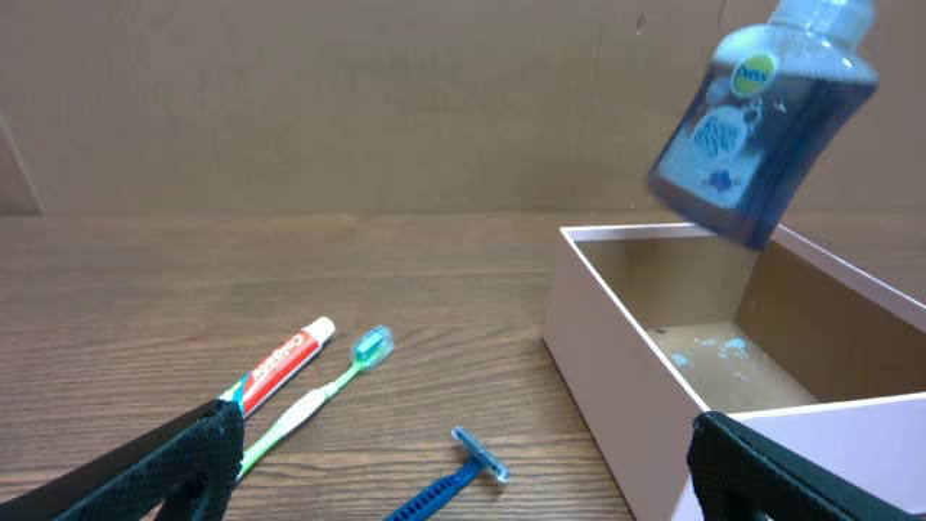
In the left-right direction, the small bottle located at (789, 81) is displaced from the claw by 15.4 cm to the right.
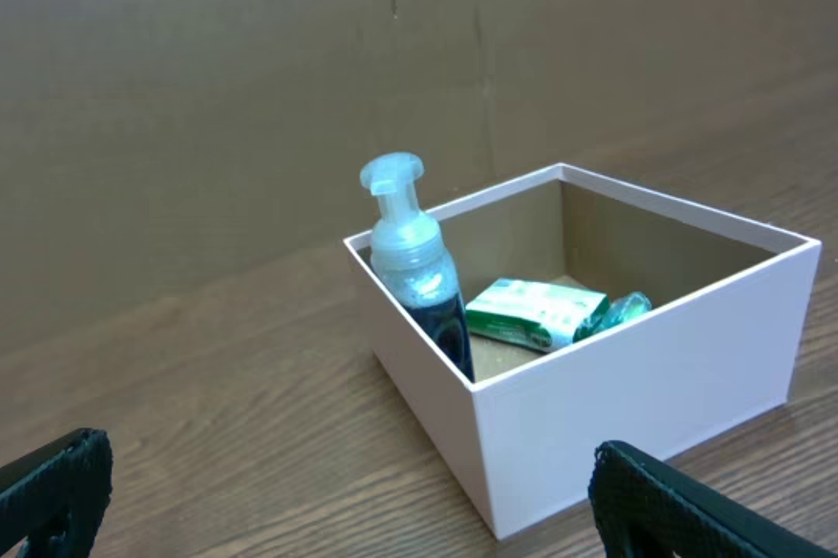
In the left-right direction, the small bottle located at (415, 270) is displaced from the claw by 3.7 cm to the right.
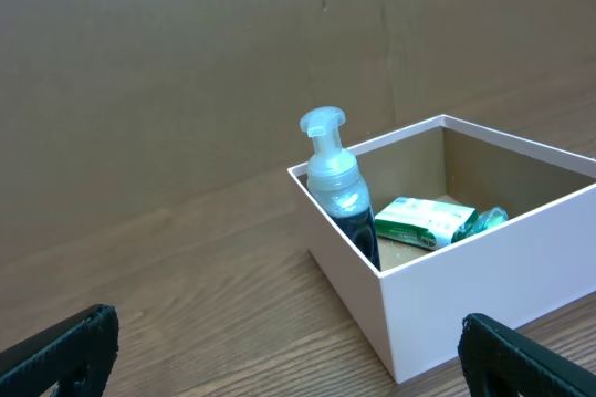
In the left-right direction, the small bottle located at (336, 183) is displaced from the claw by 3.8 cm to the right.
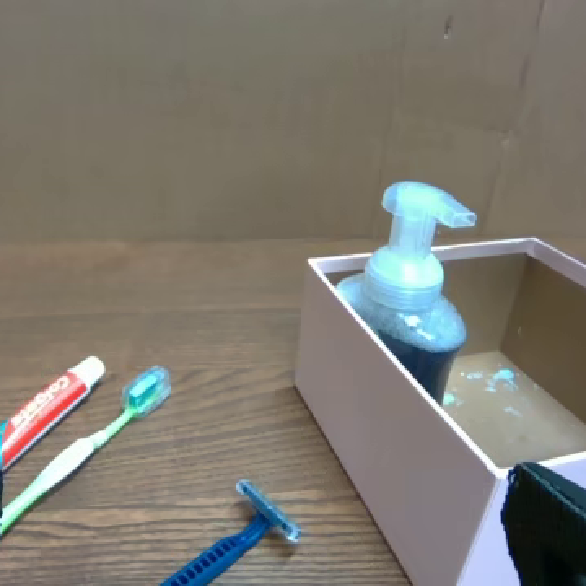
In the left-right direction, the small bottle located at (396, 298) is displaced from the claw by 7.7 cm to the right.
